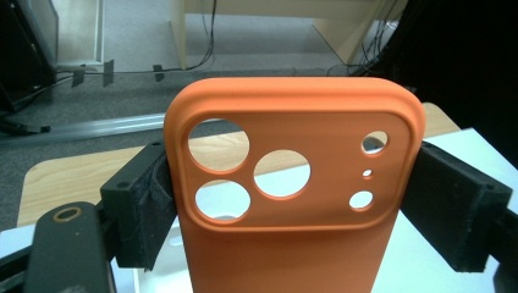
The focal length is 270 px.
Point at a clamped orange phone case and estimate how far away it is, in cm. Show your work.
Pixel: (303, 244)
Opposite edges: (174, 184), (404, 184)
Span in pixels = 404 − 174 = 230 px
True span ≈ 6.5 cm
Distance from the camera = focal length × true span / span in pixels = 270 × 6.5 / 230 = 7.6 cm
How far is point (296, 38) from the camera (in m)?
2.006
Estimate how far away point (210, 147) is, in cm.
42.7
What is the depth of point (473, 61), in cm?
111.4
